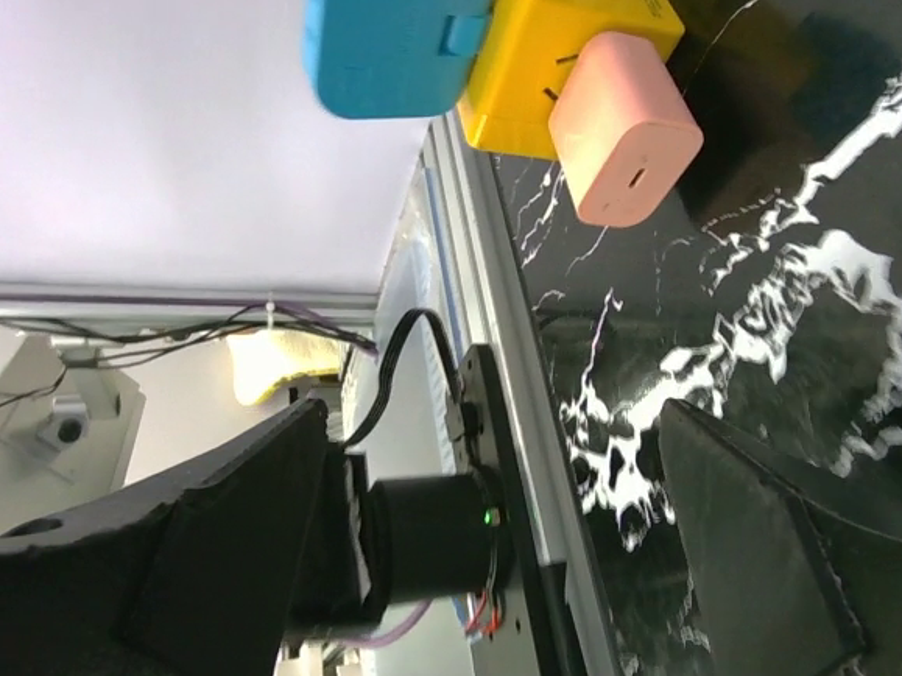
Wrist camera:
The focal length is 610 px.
(1) Would nudging the bright-blue block at pixel (396,19) rightward in the camera's view give it more room from the yellow cube at pixel (556,3)?
Solution: no
(2) Which should a helper touch first if told to work through the objects from right to left in this photo, the bright-blue block at pixel (396,19) or the yellow cube at pixel (556,3)?
Solution: the yellow cube
